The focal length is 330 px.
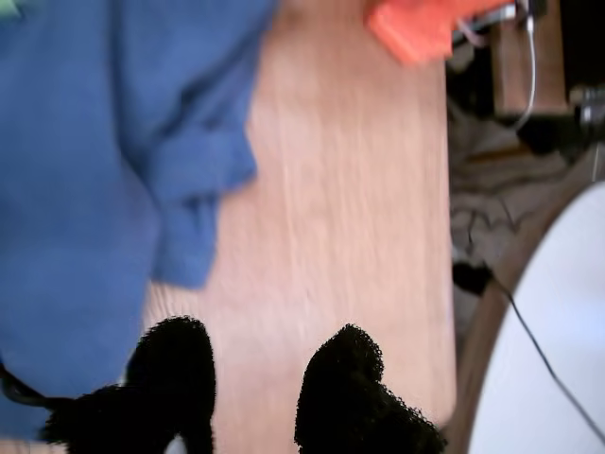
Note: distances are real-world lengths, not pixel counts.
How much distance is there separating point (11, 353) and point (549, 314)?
1.641ft

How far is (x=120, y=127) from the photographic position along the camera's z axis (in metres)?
0.16

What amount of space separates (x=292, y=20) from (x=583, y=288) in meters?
0.49

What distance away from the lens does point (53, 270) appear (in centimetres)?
15.5

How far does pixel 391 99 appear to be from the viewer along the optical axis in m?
0.27

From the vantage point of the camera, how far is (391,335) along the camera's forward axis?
280mm

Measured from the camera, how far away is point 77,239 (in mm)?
155

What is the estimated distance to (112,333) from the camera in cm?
17.1

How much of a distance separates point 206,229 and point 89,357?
0.09 m

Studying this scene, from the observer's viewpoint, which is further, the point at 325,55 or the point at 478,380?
the point at 478,380

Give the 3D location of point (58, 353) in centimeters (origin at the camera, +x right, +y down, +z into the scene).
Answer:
(-12.2, 6.4, 16.4)

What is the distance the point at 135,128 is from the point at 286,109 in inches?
4.19

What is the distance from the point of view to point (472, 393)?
0.34m

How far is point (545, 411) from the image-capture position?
0.40m

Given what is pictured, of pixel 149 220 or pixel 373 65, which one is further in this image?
pixel 373 65

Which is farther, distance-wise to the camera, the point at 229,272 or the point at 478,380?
the point at 478,380

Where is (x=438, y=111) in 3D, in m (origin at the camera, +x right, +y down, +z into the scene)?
(0.124, -0.106, 0.302)
